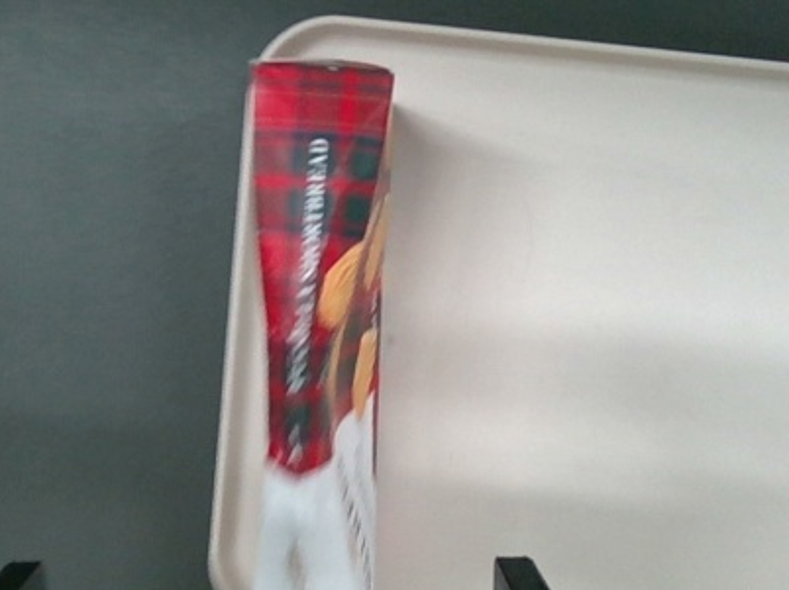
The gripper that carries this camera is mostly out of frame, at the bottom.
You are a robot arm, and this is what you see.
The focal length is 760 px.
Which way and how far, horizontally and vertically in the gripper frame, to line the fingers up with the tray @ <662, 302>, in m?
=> Right: 0.155 m; up: 0.035 m.
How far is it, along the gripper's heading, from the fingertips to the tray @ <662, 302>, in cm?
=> 16.1 cm.
